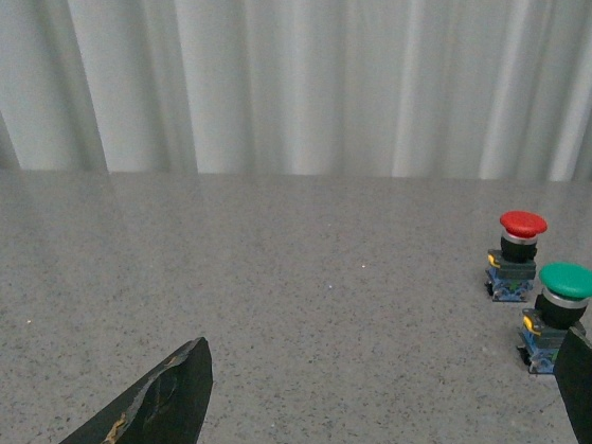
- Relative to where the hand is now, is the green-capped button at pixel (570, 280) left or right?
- right
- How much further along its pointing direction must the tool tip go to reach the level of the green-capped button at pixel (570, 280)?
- 0.149 meters
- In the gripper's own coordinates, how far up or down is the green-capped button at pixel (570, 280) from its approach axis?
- down: 0.080 meters
